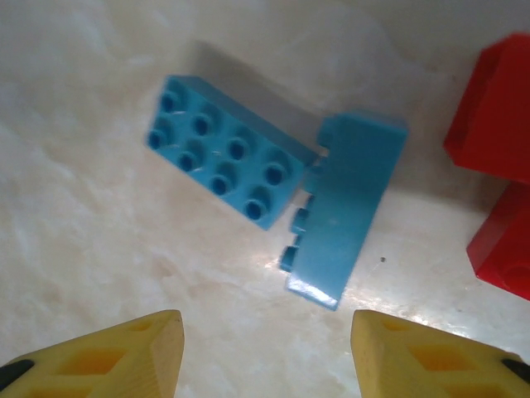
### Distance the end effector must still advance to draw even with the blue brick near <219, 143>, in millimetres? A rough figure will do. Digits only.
51

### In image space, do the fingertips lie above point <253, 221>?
no

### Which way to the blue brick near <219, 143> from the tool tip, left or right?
left

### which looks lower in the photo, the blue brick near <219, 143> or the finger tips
the finger tips

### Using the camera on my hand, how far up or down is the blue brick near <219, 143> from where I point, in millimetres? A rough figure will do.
up by 39

